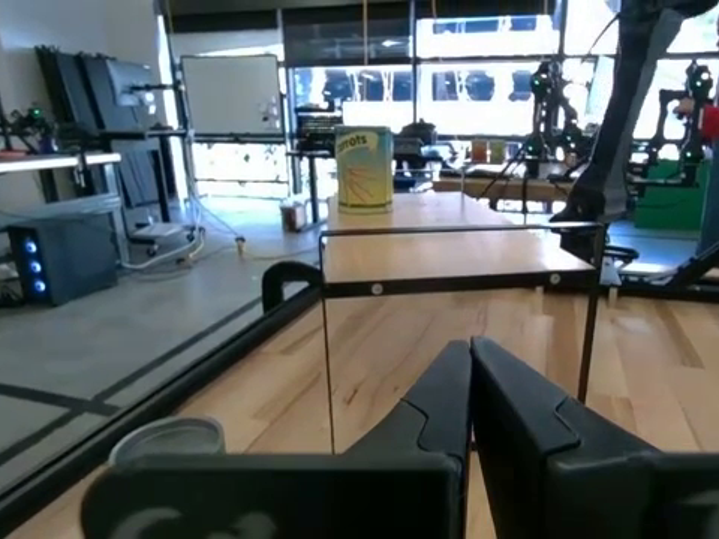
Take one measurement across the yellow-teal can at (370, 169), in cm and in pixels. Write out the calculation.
Physical span ≈ 6.0 cm
Endpoints: (337, 169), (391, 169)
Span in the image = 391 - 337 = 54 px
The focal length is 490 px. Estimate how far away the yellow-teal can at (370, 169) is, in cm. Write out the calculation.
Distance = focal length * physical span / span in the image = 490 * 6.0 / 54 = 54.4 cm
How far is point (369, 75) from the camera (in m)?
4.203
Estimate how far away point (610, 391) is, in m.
0.472
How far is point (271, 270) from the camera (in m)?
0.729
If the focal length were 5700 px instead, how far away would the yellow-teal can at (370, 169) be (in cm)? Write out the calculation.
Distance = focal length * physical span / span in the image = 5700 * 6.0 / 54 = 633.3 cm
